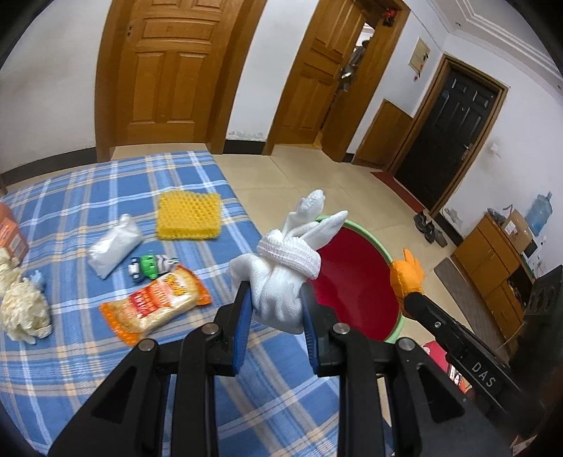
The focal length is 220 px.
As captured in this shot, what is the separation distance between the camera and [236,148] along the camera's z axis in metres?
1.583

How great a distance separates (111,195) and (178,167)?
12.7 centimetres

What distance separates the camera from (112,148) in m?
1.181

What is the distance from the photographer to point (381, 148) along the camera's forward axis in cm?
235.0

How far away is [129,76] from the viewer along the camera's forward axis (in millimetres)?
916

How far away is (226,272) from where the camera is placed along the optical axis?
0.744 feet

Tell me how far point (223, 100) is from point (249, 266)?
4.923 feet

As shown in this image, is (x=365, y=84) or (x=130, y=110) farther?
(x=365, y=84)

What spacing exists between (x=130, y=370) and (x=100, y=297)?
16.7cm

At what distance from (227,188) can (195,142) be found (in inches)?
61.33

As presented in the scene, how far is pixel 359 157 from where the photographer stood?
7.613ft

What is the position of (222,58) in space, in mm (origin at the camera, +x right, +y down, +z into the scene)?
(-405, -1260, 1150)

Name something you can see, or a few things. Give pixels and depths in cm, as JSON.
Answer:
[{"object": "small green toy", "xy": [150, 265], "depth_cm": 18.3}, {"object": "white plastic packet", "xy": [114, 246], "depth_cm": 17.3}, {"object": "balled white glove", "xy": [287, 269], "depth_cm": 11.2}, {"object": "red basin", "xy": [355, 299], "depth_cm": 43.1}, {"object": "yellow sponge", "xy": [189, 216], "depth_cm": 24.5}, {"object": "orange snack packet", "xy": [154, 306], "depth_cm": 15.5}]

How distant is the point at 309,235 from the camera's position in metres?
0.117

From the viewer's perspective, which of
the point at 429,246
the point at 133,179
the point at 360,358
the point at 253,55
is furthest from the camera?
the point at 429,246

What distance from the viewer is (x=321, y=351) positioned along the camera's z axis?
0.068 metres

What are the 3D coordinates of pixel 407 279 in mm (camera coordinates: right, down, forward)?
(106, 39, 154)

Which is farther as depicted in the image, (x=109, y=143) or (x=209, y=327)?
(x=109, y=143)
